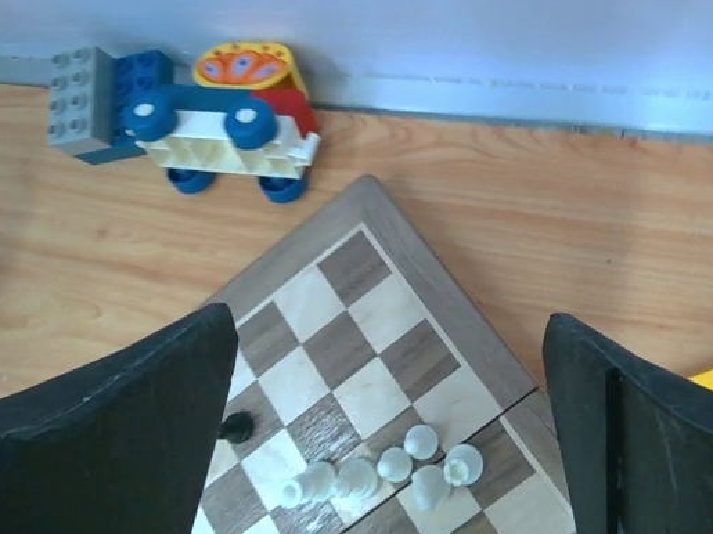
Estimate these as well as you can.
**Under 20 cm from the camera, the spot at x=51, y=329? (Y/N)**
N

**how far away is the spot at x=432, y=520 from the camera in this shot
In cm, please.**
Around 27.8 cm

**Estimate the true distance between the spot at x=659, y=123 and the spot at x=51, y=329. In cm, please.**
Around 38.8 cm

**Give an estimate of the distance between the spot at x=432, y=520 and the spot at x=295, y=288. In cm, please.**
Around 13.4 cm

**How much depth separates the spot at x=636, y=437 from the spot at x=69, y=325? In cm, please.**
Around 31.4 cm

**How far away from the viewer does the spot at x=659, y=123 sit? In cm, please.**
Around 29.8 cm

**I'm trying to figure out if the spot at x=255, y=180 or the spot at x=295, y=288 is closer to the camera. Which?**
The spot at x=295, y=288

